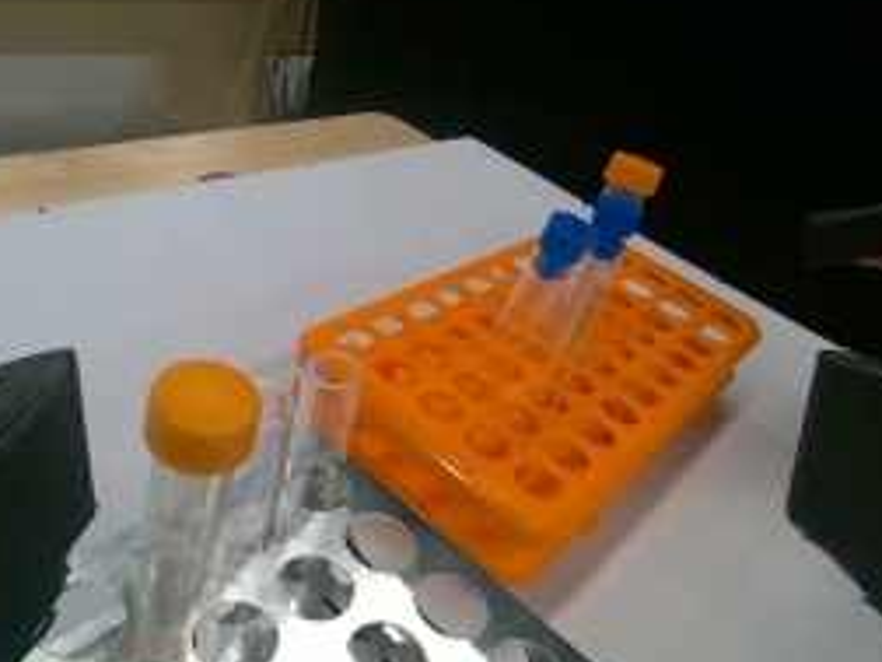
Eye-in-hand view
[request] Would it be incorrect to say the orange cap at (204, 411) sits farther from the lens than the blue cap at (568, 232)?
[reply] yes
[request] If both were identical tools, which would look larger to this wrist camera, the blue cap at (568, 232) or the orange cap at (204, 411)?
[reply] the orange cap
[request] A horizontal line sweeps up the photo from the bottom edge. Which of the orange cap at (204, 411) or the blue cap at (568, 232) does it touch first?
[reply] the orange cap
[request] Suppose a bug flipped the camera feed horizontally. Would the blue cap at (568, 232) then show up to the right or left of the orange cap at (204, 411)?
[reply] left
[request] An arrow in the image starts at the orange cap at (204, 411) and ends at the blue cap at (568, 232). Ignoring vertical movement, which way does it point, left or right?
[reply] right
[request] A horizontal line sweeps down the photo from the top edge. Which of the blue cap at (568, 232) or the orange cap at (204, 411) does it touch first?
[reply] the blue cap
